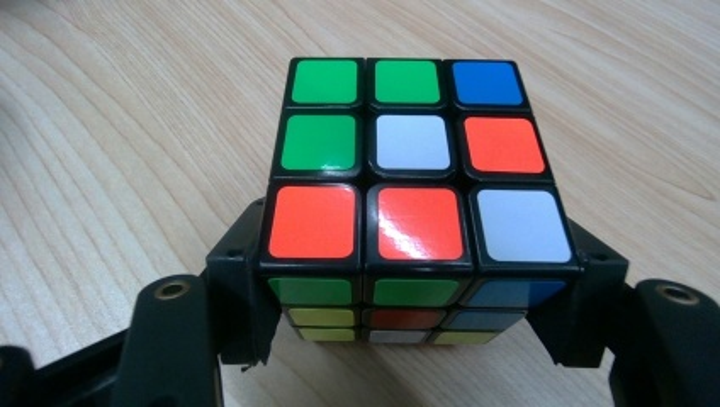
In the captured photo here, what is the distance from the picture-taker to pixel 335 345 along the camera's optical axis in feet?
0.376

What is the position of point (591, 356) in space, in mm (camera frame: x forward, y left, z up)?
(73, -47, -31)

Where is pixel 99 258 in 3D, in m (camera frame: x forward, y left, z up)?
(0.123, 0.087, -0.018)

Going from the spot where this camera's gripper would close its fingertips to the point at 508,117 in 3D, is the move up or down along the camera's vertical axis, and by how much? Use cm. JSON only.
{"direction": "up", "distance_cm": 2.7}

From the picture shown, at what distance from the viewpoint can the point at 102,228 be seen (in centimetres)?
12.9

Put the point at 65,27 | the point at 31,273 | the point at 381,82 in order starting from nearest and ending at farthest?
the point at 381,82 → the point at 31,273 → the point at 65,27

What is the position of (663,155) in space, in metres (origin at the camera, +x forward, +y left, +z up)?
(0.164, -0.137, 0.022)

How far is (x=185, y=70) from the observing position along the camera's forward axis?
170 mm

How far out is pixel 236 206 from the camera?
136 mm

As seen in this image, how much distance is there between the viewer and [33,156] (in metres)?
0.141

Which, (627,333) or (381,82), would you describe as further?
(381,82)

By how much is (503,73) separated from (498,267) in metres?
0.049

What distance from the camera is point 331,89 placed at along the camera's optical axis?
0.085 m

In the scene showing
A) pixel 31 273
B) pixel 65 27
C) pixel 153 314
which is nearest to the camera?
pixel 153 314

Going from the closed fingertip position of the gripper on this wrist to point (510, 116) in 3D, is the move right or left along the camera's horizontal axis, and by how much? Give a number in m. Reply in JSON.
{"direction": "right", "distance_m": 0.024}

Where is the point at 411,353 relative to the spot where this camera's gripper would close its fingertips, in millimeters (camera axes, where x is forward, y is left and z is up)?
(2, -8, -38)

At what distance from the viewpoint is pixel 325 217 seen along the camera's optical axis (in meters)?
0.069

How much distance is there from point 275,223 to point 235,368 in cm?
6.4

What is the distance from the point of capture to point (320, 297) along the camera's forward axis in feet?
0.237

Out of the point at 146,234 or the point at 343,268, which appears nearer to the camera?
the point at 343,268

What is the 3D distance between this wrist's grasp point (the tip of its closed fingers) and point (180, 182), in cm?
8.3

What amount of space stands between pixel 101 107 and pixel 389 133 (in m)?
0.142

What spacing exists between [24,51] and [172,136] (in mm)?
91

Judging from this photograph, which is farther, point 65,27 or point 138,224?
point 65,27

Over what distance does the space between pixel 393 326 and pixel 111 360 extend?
0.182 feet

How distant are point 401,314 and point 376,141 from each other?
0.037 m

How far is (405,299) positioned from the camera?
72mm
